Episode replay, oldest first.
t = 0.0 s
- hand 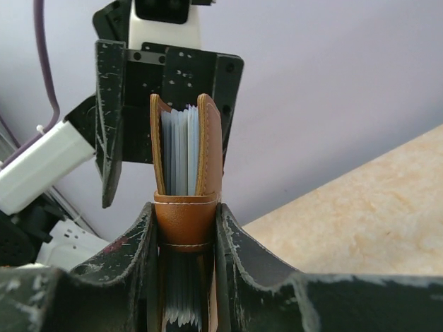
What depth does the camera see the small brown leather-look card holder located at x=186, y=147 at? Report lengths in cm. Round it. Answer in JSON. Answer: {"result_cm": 13}
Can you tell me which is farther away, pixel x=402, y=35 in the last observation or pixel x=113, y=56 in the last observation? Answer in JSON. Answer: {"result": "pixel x=402, y=35 in the last observation"}
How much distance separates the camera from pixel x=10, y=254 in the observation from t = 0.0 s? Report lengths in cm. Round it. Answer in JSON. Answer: {"result_cm": 41}
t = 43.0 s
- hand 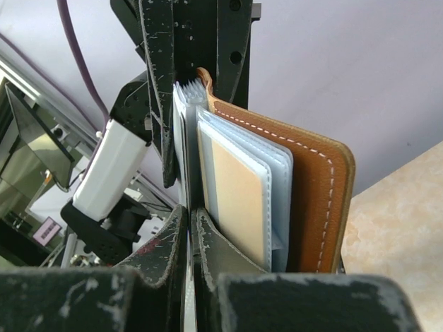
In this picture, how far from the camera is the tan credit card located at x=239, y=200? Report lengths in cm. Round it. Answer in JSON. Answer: {"result_cm": 10}
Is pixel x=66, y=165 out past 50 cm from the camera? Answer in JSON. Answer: {"result": true}
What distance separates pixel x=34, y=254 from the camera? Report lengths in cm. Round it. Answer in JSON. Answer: {"result_cm": 413}
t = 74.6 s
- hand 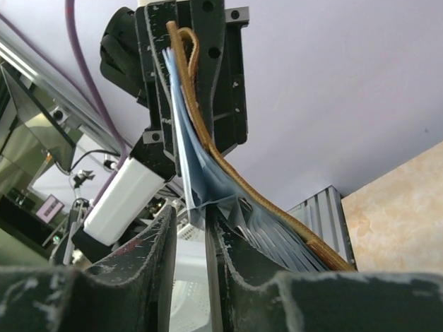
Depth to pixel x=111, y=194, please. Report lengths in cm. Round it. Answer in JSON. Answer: {"result_cm": 39}
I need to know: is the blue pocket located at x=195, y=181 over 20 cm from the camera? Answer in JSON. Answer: {"result": false}
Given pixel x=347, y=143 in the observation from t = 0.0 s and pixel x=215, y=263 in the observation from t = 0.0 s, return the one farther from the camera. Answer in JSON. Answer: {"result": "pixel x=347, y=143 in the observation from t = 0.0 s"}
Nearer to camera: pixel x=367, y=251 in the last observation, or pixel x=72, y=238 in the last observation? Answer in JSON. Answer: {"result": "pixel x=72, y=238 in the last observation"}
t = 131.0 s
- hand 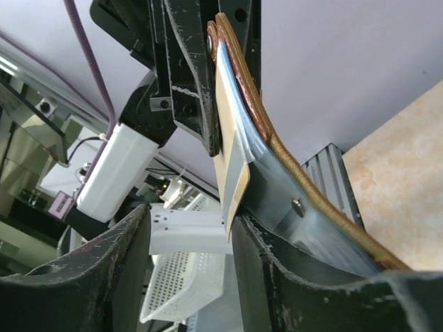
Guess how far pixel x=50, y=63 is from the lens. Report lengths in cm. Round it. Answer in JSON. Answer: {"result_cm": 66}
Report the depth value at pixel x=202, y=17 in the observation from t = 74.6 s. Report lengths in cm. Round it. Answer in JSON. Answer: {"result_cm": 19}
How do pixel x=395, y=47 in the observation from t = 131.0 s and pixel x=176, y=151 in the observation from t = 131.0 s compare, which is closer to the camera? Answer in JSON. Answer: {"result": "pixel x=395, y=47 in the observation from t = 131.0 s"}
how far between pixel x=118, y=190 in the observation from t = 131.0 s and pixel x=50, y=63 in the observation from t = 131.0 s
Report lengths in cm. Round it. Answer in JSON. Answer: {"result_cm": 45}
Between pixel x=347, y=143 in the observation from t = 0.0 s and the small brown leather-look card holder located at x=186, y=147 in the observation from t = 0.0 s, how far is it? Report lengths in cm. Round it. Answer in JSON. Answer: {"result_cm": 69}
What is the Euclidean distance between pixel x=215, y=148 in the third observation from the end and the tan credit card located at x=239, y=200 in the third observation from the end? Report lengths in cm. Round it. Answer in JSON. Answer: {"result_cm": 2}
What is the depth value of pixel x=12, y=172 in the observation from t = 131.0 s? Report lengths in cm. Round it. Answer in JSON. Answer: {"result_cm": 413}
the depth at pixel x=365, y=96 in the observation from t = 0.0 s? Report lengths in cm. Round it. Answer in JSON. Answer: {"result_cm": 70}
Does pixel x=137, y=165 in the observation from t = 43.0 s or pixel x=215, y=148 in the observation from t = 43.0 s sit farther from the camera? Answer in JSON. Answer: {"result": "pixel x=137, y=165 in the observation from t = 43.0 s"}
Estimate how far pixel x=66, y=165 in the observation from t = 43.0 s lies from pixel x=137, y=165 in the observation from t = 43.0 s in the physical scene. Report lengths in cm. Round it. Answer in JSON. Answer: {"result_cm": 35}
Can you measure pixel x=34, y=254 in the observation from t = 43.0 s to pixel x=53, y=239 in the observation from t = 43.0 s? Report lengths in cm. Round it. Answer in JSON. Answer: {"result_cm": 93}
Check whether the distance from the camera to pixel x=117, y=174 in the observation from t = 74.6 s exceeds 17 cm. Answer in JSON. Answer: {"result": true}
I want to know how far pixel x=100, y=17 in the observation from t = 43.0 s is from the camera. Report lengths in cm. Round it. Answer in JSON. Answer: {"result_cm": 62}
